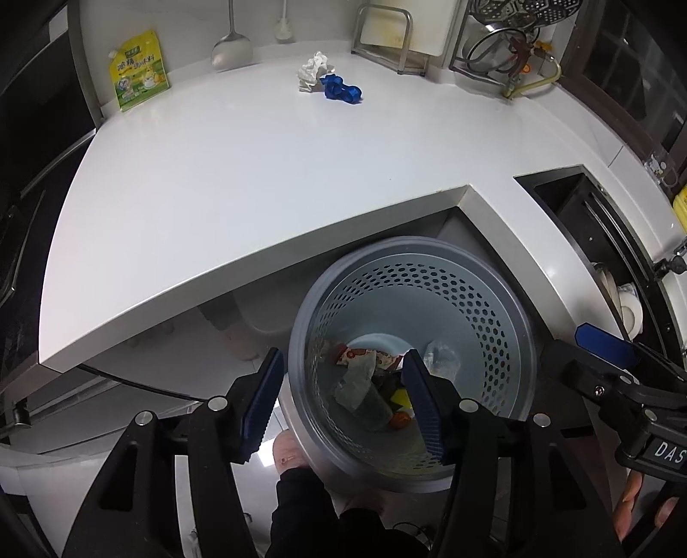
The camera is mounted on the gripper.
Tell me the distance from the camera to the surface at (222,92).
The depth of the surface at (222,92) is 32.5 centimetres.

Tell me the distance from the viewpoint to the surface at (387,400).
The camera is separated from the surface at (387,400) by 41.7 centimetres.

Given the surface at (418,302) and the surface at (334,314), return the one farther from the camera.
Depth comparison of the surface at (418,302) and the surface at (334,314): the farther is the surface at (418,302).

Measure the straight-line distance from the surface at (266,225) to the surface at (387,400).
The distance from the surface at (266,225) to the surface at (387,400) is 35.6 centimetres.

